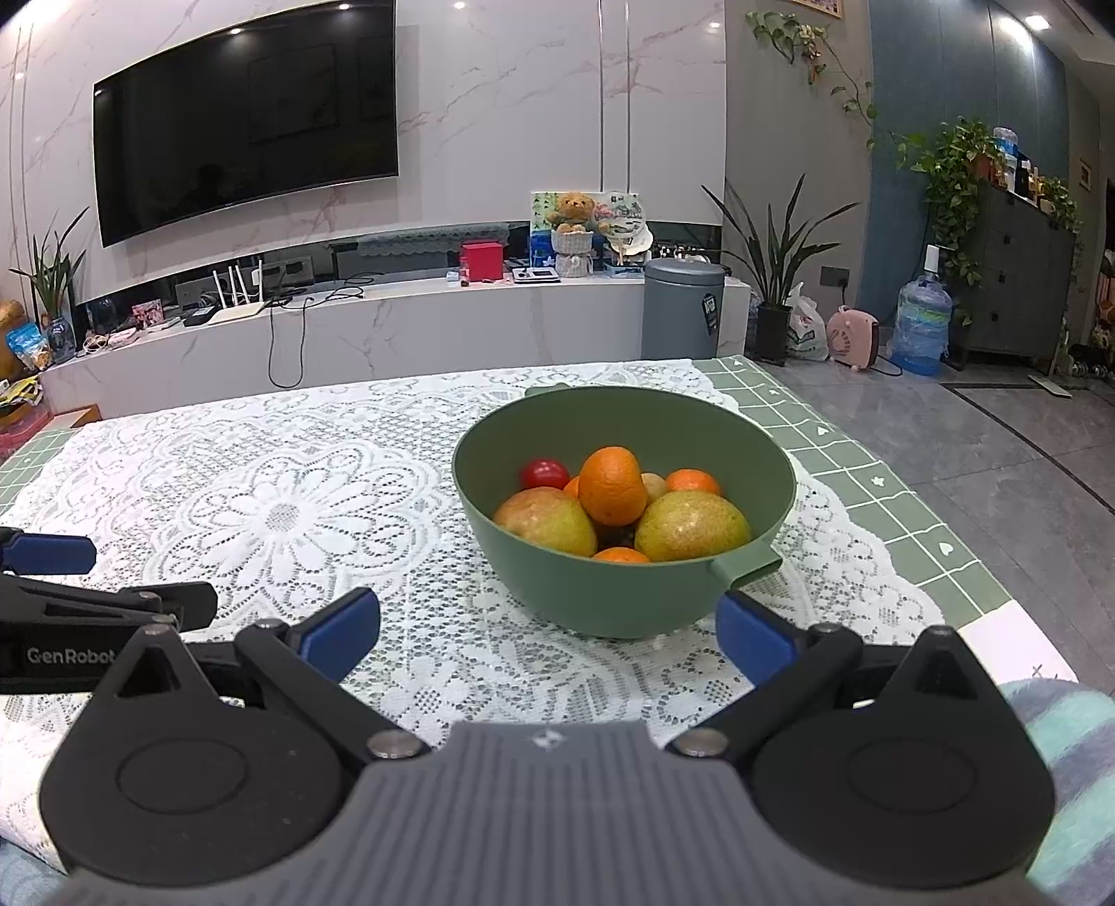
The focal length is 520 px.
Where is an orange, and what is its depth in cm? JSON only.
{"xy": [613, 492], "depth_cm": 29.1}
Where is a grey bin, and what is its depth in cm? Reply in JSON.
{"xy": [683, 294], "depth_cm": 142.7}
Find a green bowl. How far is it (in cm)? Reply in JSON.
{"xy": [671, 432], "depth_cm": 37.5}
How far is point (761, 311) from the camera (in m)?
1.794
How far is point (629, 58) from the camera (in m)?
1.428
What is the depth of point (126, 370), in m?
1.414
